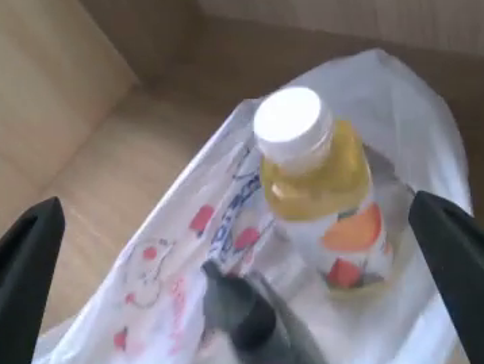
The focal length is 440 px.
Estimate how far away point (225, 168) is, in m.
0.37
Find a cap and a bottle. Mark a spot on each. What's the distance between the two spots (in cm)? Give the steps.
Cap: pixel (291, 117), depth ≈ 22.5 cm
Bottle: pixel (315, 173), depth ≈ 23.4 cm
Offset across the image ≈ 3.1 cm
Depth offset = 23.4 − 22.5 = 0.9 cm
Total distance = √(offset across the image² + depth offset²) = √(3.1² + 0.9²) = 3.2 cm
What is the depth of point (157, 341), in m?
0.35
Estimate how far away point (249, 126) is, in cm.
36.4
